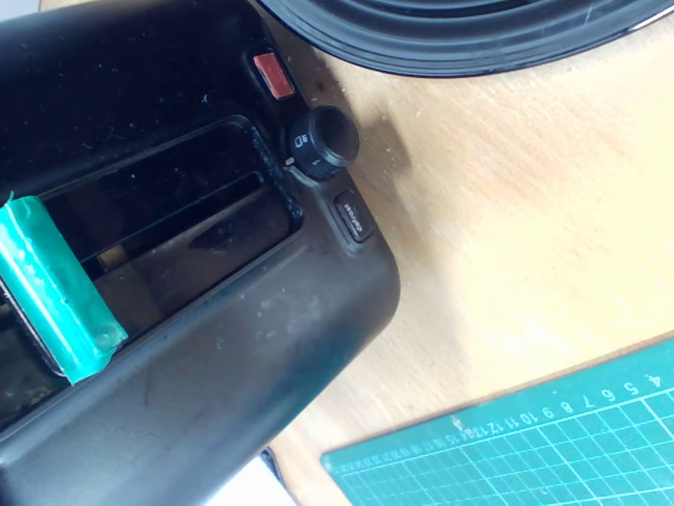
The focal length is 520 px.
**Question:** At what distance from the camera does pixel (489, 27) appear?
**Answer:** 22.9 cm

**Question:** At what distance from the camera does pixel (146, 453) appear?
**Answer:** 18.2 cm

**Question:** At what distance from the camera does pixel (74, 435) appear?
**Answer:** 16.7 cm

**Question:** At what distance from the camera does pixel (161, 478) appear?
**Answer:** 18.6 cm

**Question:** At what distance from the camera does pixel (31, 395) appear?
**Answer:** 16.4 cm

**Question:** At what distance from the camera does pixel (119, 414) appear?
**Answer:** 17.7 cm

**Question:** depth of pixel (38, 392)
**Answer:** 16.5 cm

